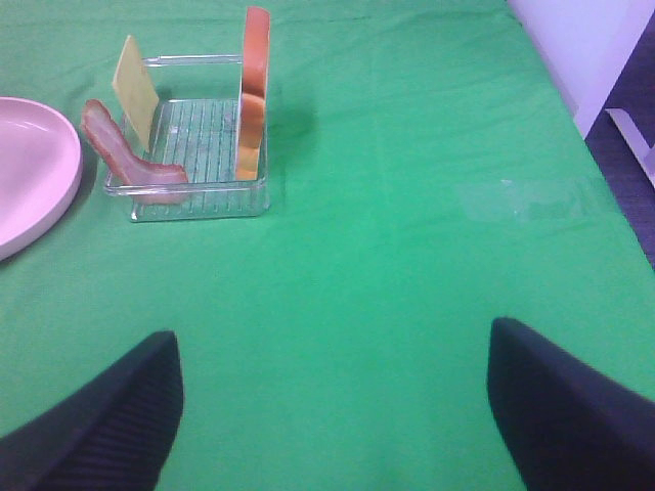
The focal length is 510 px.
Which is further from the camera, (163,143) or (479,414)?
(163,143)

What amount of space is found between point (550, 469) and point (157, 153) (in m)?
0.478

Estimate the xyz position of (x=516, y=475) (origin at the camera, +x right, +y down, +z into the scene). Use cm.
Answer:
(11.9, 15.6, 32.6)

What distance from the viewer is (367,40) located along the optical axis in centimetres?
64.4

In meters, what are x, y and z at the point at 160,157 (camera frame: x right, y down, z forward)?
(-0.164, -0.069, 0.505)

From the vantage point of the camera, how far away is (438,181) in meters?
0.490

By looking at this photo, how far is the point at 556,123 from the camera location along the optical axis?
1.801ft

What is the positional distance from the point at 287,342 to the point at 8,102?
1.225 ft

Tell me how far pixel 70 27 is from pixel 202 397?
52.6 cm

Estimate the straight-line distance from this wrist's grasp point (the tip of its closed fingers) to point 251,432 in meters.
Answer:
0.248

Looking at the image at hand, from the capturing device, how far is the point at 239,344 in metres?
0.380

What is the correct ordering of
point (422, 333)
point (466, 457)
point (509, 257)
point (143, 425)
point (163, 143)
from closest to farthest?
point (143, 425), point (466, 457), point (422, 333), point (509, 257), point (163, 143)

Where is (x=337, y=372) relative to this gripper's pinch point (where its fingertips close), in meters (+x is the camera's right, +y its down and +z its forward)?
(0.007, 0.073, 0.246)

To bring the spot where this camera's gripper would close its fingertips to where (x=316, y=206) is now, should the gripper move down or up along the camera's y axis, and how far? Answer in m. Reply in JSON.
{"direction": "up", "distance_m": 0.051}

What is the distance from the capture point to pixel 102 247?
434mm

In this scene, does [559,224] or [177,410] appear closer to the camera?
[177,410]

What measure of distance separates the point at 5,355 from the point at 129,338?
0.086 m

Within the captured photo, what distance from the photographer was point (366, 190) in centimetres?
48.1

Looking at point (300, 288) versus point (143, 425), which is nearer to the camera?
point (143, 425)

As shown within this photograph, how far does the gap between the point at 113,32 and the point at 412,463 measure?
59.7 cm

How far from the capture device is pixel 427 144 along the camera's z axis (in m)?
0.524

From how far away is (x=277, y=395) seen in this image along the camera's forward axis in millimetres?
356

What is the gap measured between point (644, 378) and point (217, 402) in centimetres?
30.1

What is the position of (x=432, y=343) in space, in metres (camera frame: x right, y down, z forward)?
(0.078, 0.086, 0.382)

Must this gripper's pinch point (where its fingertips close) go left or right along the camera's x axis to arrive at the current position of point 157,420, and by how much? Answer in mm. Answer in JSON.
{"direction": "left", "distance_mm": 34}

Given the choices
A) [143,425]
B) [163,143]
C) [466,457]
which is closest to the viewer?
[143,425]

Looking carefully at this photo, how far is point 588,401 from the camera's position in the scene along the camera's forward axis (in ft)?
0.267
